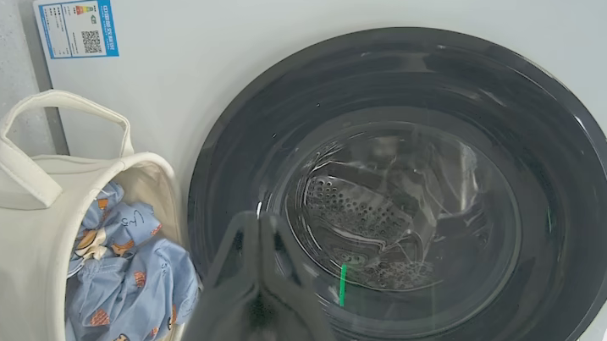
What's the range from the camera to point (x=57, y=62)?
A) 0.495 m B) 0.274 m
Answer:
A) 0.495 m
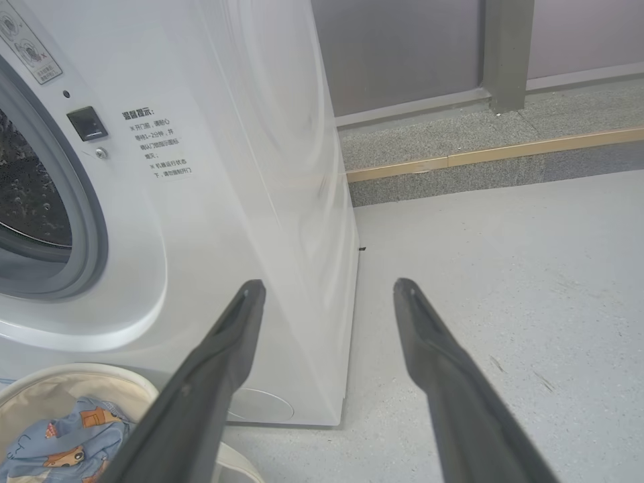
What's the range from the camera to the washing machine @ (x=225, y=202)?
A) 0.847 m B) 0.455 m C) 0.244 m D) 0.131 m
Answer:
C) 0.244 m
